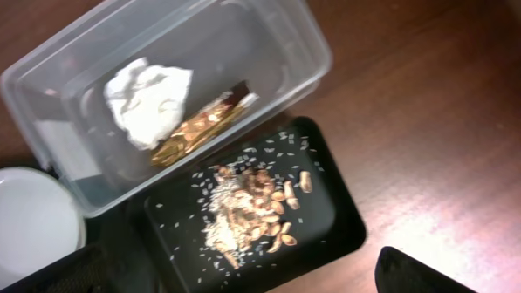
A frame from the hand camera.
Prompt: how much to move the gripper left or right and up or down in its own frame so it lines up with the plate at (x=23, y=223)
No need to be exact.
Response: 315 millimeters to the left, 187 millimeters down

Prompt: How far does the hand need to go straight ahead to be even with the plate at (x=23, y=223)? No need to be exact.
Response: 256 millimeters

